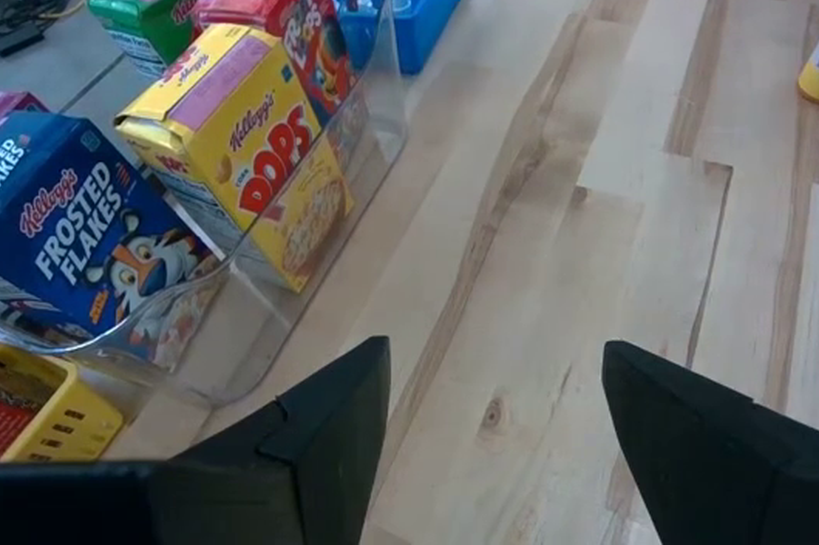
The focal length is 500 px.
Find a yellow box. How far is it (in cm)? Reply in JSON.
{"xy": [220, 127], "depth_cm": 20.7}
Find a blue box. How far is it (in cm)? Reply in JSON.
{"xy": [74, 243], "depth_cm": 21.3}
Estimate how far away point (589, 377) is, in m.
0.25
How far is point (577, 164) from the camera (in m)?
0.33
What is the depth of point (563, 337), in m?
0.27
